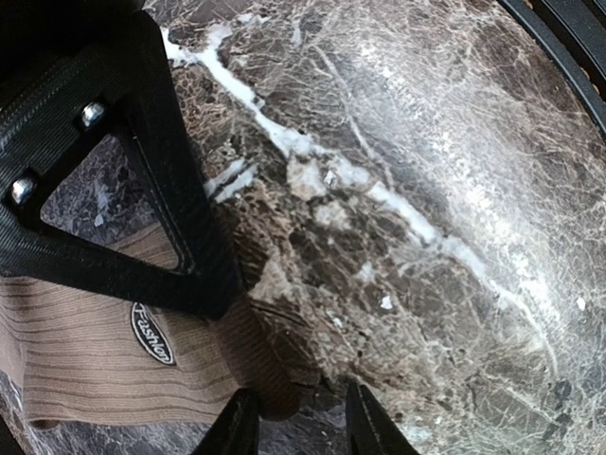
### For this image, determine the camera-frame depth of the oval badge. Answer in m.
It's 0.106 m away.

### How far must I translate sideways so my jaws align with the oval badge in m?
About 0.056 m left, I think.

